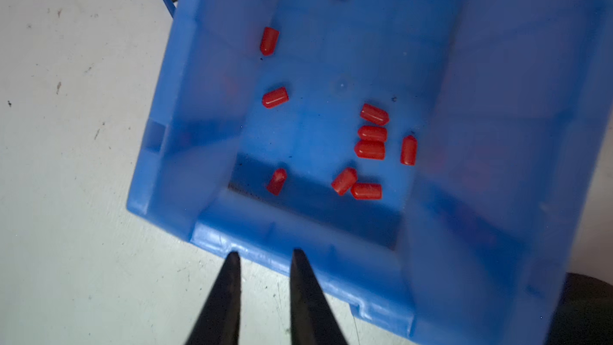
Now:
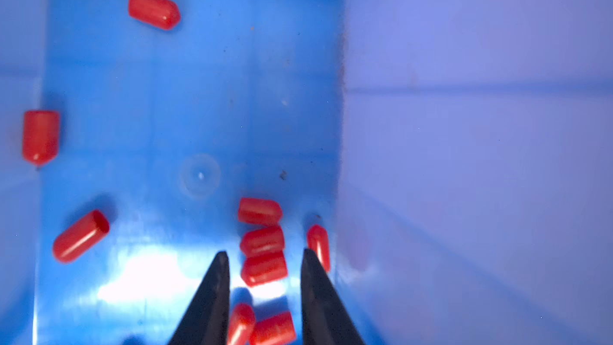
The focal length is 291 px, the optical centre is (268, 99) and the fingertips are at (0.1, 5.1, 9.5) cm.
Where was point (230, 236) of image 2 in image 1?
[353, 124]
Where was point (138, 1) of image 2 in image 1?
out of view
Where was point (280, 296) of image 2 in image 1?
[377, 171]
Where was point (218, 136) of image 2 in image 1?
[357, 65]
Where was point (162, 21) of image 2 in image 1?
out of view
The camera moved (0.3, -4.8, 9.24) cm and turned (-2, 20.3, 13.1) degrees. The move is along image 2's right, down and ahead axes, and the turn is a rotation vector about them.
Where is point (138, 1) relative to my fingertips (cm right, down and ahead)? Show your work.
Match in image 1: out of view, so can't triangulate
Depth ~ 11.1 cm
Right of the camera ~ -5.0 cm
Down from the camera ~ -3.5 cm
Offset = (right, down, depth) - fingertips = (-5.0, -3.5, 11.1) - (0.1, 5.1, 9.5) = (-5.1, -8.6, 1.6) cm
Would the fingertips close on that exact spot? no
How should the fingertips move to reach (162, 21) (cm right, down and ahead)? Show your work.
Match in image 1: out of view, so can't triangulate
Depth ~ 11.3 cm
Right of the camera ~ -4.1 cm
Down from the camera ~ -2.8 cm
Offset = (right, down, depth) - fingertips = (-4.1, -2.8, 11.3) - (0.1, 5.1, 9.5) = (-4.2, -7.9, 1.8) cm
Would the fingertips close on that exact spot? no
